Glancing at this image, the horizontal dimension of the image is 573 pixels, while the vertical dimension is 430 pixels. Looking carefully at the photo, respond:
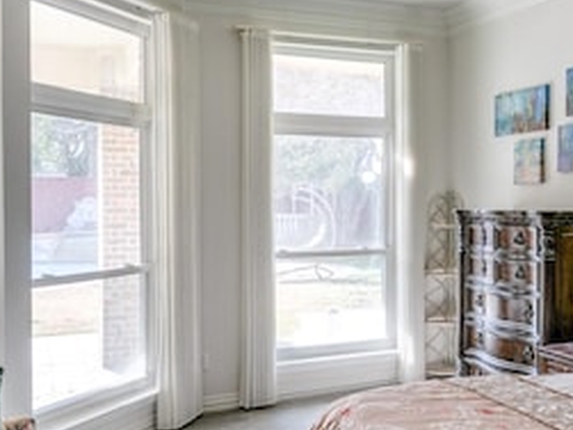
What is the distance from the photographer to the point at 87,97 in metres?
4.43

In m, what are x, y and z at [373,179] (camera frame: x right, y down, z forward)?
(0.71, -0.28, 5.60)

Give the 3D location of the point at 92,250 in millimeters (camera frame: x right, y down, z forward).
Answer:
(-1125, 209, 4509)

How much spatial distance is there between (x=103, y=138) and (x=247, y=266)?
1330 mm

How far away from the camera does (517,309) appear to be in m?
4.15

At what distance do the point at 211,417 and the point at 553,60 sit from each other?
3366 millimetres

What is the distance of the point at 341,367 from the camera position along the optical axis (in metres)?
5.53

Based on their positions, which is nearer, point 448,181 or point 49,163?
point 49,163

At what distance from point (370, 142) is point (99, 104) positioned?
209cm

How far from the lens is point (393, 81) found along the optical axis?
5.58 meters

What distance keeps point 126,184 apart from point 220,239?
793 millimetres

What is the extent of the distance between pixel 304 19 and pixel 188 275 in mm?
2030

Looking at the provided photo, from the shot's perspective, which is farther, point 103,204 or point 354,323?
point 354,323

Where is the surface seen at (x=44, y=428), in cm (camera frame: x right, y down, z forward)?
(-127, 115, 412)

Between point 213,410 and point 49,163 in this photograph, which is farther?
point 213,410

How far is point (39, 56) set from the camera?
4176 millimetres

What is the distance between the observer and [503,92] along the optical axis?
4897mm

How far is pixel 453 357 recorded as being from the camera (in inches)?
218

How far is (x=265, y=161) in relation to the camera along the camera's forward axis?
5.20 m

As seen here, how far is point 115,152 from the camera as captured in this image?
185 inches

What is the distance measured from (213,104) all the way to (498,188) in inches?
84.2
